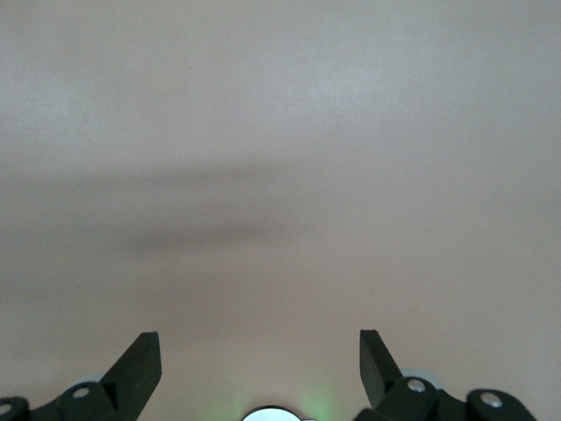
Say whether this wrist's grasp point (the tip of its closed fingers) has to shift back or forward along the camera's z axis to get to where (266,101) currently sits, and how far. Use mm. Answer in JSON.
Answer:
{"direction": "forward", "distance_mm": 398}

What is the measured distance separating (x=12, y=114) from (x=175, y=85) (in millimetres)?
282

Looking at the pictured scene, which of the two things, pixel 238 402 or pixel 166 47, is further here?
pixel 238 402

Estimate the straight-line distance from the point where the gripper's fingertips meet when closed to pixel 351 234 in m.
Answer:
0.47

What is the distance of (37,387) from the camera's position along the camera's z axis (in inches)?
27.49

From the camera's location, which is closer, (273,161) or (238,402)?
(273,161)

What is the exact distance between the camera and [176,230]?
618 mm

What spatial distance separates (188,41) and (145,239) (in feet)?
1.15

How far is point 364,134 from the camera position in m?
0.57

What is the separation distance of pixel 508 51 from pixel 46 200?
0.83m

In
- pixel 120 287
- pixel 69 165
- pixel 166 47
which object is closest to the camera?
pixel 166 47

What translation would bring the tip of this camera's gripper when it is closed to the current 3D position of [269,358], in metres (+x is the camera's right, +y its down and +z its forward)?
(-0.016, 0.235, 0.516)

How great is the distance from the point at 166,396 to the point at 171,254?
12.43 inches

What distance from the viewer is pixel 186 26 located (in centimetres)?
53.0

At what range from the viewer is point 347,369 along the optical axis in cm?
68.4

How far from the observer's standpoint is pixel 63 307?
0.66 m

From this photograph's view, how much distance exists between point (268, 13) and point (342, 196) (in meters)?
0.32

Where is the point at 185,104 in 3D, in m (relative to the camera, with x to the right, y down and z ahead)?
(-0.162, -0.178, 0.563)

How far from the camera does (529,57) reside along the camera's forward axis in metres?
0.54

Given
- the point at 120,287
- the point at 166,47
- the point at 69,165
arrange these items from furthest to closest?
the point at 120,287
the point at 69,165
the point at 166,47

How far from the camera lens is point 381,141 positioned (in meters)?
0.57

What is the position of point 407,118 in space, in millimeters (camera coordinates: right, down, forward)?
(208, -156, 566)

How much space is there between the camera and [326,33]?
0.53 meters

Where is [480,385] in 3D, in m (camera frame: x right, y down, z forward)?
(0.411, 0.361, 0.697)

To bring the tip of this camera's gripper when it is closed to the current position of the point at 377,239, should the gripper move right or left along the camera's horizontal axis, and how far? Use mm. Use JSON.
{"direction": "right", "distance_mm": 184}

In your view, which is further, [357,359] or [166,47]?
[357,359]

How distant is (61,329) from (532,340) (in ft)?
3.08
